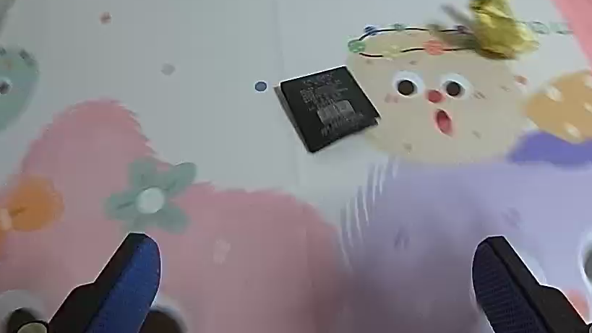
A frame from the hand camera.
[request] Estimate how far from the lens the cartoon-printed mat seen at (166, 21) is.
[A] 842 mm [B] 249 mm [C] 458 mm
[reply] C
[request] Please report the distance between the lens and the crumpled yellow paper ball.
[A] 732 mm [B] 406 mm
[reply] B
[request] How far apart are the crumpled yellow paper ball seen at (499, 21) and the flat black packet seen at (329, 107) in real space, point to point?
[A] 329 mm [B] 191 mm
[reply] B
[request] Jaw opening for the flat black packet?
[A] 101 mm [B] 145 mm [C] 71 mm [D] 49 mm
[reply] C
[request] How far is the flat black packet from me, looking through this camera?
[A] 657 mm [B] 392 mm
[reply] B
